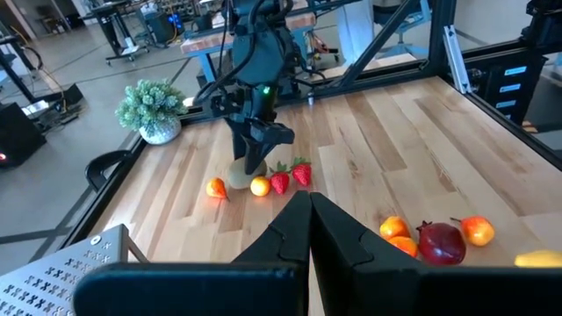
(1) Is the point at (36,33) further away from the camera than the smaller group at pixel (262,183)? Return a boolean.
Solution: True
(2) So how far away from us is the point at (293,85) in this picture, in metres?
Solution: Approximately 0.705m.
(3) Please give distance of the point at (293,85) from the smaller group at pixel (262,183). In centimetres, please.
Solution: Approximately 33.7cm.
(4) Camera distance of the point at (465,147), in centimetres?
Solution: Approximately 46.1cm.
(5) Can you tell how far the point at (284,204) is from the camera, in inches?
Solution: Approximately 17.5in.
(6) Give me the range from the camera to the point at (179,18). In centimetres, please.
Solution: Approximately 543.7cm.
